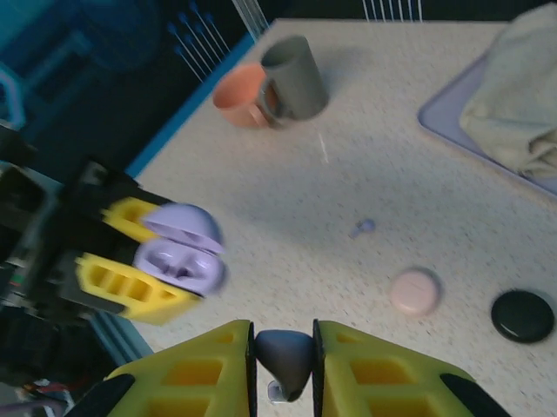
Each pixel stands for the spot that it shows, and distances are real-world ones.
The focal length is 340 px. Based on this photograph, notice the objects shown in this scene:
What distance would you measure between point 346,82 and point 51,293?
1.824 feet

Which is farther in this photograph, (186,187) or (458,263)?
(186,187)

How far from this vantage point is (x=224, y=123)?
69.7cm

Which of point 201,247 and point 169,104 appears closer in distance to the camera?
point 201,247

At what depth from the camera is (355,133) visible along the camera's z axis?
0.530m

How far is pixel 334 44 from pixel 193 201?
0.418 meters

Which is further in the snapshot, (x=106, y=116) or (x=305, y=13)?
(x=305, y=13)

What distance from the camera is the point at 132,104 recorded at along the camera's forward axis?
29.40 inches

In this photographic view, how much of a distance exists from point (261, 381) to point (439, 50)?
1.834 ft

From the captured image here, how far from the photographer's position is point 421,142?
1.539ft

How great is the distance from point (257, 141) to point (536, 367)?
498 mm

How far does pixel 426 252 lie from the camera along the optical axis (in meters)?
0.390

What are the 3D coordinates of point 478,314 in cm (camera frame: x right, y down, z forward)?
(19.8, 10.2, 33.6)

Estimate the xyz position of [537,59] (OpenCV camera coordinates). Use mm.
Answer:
(317, -188, 415)

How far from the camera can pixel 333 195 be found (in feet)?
1.593

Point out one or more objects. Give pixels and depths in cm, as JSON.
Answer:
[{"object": "grey mug", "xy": [294, 78], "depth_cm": 52.1}, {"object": "pink case", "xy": [414, 291], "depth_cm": 35.5}, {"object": "black case", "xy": [522, 314], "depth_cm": 30.5}, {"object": "counter", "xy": [409, 165], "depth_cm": 45.9}, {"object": "cloth", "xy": [522, 95], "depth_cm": 41.4}, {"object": "tray", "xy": [439, 117], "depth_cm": 47.4}]

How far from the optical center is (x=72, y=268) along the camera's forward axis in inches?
7.17

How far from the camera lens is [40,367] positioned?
0.429m
